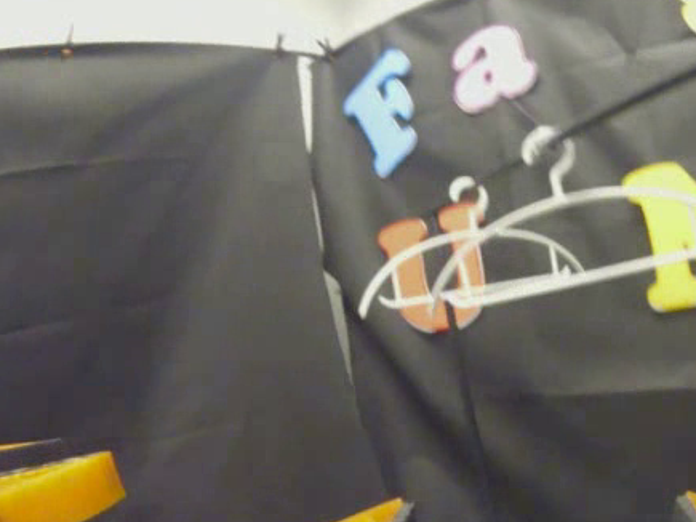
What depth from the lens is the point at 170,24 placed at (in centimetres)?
176.1

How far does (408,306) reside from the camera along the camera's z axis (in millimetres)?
1200

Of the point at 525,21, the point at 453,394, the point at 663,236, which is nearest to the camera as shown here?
the point at 663,236

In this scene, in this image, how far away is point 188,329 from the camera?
120.5 centimetres

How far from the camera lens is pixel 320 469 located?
123.8cm

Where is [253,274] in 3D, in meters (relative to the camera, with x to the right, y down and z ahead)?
(-0.233, 0.033, 1.236)

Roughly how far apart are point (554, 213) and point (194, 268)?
2.752 feet

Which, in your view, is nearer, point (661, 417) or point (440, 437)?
point (661, 417)

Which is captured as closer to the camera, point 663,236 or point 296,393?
point 663,236

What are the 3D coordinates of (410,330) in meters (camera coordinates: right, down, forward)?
(0.147, 0.188, 1.213)

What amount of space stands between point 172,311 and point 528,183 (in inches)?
35.02

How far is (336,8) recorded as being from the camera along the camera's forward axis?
1873mm

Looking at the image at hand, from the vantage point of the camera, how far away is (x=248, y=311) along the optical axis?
3.997 feet

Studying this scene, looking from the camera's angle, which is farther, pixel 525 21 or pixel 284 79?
pixel 284 79

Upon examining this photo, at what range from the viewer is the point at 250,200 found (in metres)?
1.244

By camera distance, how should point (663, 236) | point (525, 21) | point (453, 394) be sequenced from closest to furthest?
1. point (663, 236)
2. point (525, 21)
3. point (453, 394)

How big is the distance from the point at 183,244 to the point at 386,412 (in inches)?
27.82

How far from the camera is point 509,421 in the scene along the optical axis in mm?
1051

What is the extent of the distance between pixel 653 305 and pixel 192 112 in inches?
47.65

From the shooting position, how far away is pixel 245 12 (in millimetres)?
1784

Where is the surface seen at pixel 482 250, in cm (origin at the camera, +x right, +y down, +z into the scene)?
(28.4, -2.6, 106.1)

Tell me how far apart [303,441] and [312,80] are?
1.088 meters

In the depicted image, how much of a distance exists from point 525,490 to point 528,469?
7.2 cm
